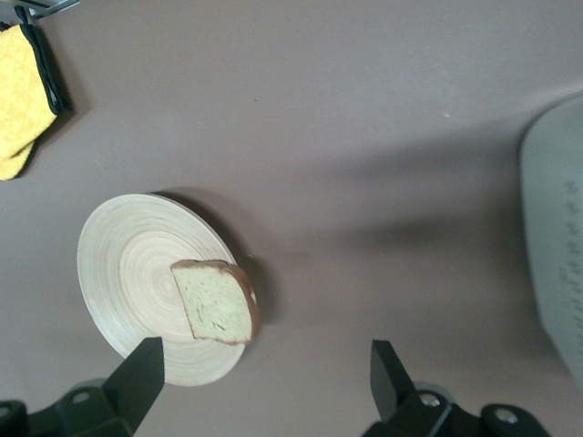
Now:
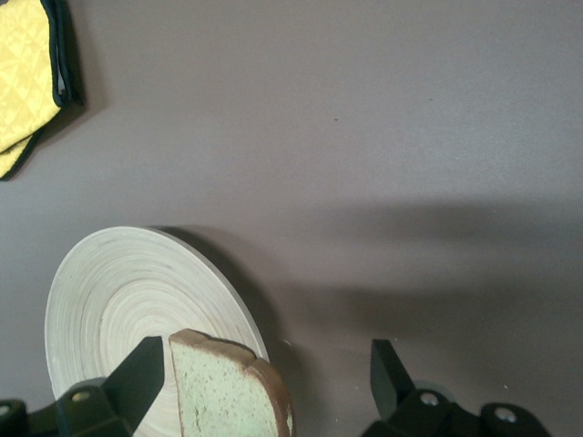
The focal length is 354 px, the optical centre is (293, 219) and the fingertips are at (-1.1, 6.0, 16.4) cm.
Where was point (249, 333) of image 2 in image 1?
[222, 251]
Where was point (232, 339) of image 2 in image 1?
[212, 258]
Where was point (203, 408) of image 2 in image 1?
[201, 305]
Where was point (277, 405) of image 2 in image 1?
[244, 287]
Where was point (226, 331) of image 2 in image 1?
[207, 254]
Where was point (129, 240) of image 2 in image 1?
[130, 204]
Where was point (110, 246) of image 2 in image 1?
[116, 211]
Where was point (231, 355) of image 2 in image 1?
[212, 265]
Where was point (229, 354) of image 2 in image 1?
[210, 265]
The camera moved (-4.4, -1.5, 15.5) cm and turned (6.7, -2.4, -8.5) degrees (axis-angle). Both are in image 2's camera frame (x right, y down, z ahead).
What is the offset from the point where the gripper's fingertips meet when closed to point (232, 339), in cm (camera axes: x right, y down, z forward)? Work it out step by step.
Same point in image 1: (212, 258)
Lens distortion: small
Without the rotation = (212, 258) rotated by (-6.7, 2.4, 8.5) degrees = (218, 288)
Parallax in y = 288 - 339 = -51 px
Pixels from centre = 288 - 219 = 69 px
Depth = (focal length * move down - pixels from centre * move ahead) / parallax = (354 * (-1.5) - 69 * 15.5) / (-51) = (-531 - 1069.5) / (-51) = -1600.5 / (-51) = 31.4 cm
Right of the camera = (x - centre x) * depth / focal length = (232 - 293) * 31.4 / 354 = -5.4 cm
Down from the camera = (y - centre y) * depth / focal length = (339 - 219) * 31.4 / 354 = 10.6 cm
From the fingertips = (right, down, depth) - fingertips = (-5.4, 10.6, 31.4) - (-1.1, 6.0, 16.4) = (-4.3, 4.6, 15.0) cm
Would closing now pinch that exact spot? no
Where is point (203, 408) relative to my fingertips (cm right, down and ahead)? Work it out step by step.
Same point in image 1: (201, 305)
Lens distortion: small
Without the rotation = (201, 305) rotated by (-6.7, 2.4, 8.5) degrees = (199, 335)
Parallax in y = 335 - 408 = -73 px
Pixels from centre = 335 - 219 = 116 px
Depth = (focal length * move down - pixels from centre * move ahead) / parallax = (354 * (-1.5) - 116 * 15.5) / (-73) = (-531 - 1798) / (-73) = -2329 / (-73) = 31.9 cm
Right of the camera ≈ -8.2 cm
Down from the camera ≈ 17.2 cm
From the fingertips = (right, down, depth) - fingertips = (-8.2, 17.2, 31.9) - (-1.1, 6.0, 16.4) = (-7.1, 11.2, 15.5) cm
Would closing now pinch that exact spot? no
